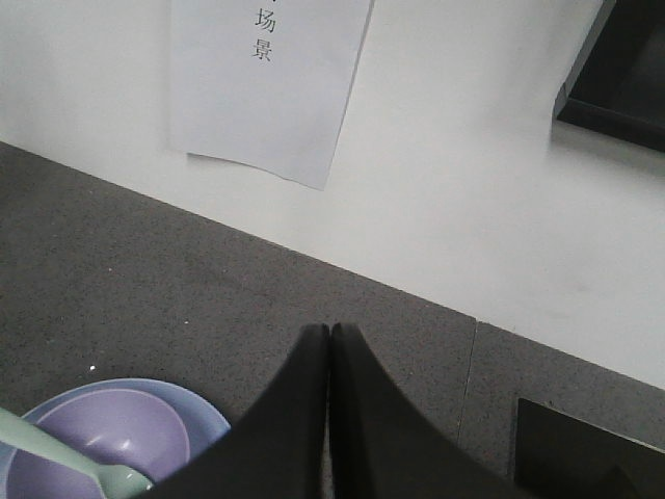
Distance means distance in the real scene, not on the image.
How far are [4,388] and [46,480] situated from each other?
0.125 meters

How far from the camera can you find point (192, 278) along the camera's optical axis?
650mm

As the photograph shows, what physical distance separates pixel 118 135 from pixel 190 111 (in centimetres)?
15.3

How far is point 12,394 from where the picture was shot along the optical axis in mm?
493

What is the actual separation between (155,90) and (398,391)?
648mm

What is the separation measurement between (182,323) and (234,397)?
0.115 m

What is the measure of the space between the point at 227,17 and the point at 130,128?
238 millimetres

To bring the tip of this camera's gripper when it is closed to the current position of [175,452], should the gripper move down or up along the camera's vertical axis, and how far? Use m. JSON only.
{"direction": "down", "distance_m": 0.163}

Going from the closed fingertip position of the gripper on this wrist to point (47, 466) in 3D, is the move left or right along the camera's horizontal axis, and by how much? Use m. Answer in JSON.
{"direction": "left", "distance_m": 0.234}

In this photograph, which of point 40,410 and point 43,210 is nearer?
point 40,410

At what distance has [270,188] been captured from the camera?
2.225 feet

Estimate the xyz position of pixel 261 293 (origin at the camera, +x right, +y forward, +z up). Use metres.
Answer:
(-0.091, 0.648, -0.078)

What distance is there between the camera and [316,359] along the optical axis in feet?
0.318

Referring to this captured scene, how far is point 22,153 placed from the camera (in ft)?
2.593

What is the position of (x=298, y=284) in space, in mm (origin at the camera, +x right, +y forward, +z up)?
(-45, 672, -68)

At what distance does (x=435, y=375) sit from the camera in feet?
1.955

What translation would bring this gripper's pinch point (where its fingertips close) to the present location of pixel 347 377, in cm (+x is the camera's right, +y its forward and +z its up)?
(0.2, -3.0, 0.4)

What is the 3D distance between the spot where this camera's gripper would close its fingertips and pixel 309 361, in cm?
2.6

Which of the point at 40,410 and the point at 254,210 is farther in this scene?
the point at 254,210

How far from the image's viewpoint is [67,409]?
0.437m

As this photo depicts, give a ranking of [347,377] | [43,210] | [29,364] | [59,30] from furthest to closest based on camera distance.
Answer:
[43,210] > [59,30] > [29,364] > [347,377]

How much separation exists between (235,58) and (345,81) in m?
0.128

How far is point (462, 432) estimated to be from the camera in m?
0.544

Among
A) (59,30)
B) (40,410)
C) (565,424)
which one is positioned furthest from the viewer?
(59,30)

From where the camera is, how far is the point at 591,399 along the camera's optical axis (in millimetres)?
608

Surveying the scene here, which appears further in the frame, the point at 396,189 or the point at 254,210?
the point at 254,210

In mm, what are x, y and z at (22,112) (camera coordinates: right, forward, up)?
(-453, 755, 174)
